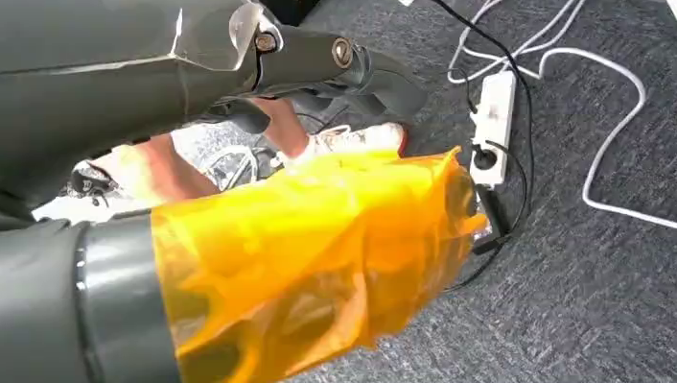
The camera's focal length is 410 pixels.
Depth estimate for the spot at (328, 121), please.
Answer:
0.977 m
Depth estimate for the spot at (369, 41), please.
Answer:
1.041 m
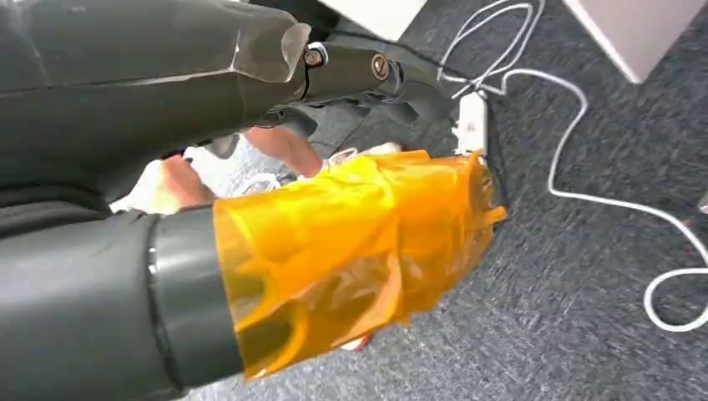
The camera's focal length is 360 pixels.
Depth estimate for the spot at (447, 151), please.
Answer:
0.754 m
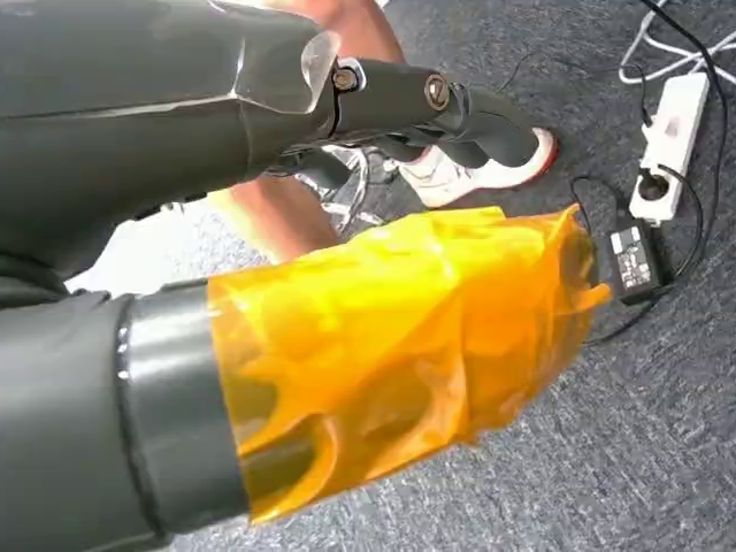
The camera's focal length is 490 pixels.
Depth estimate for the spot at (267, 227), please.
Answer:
0.646 m
